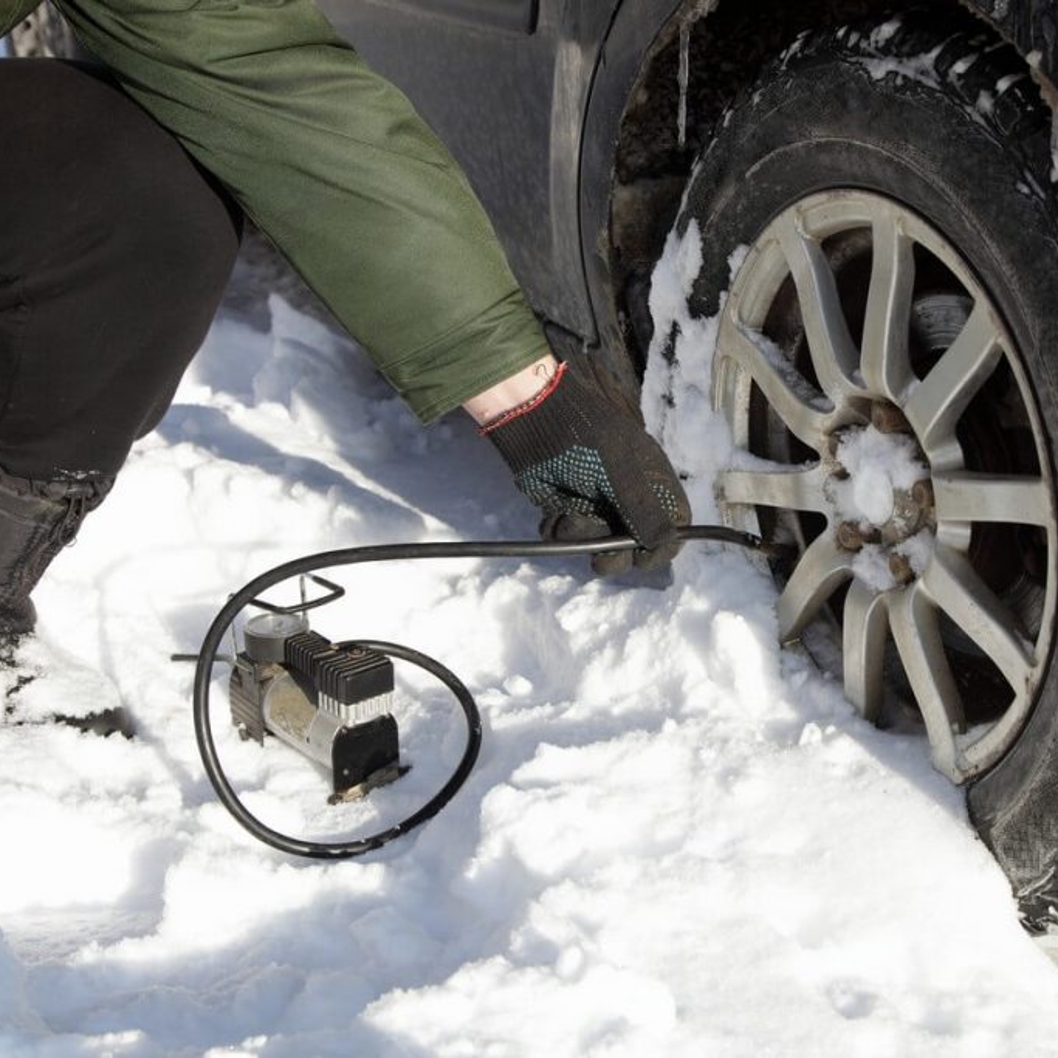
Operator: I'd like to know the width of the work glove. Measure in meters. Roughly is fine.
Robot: 0.1
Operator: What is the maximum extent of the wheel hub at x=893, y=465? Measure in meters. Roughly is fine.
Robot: 0.4
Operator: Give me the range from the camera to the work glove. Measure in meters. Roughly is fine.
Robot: 1.7
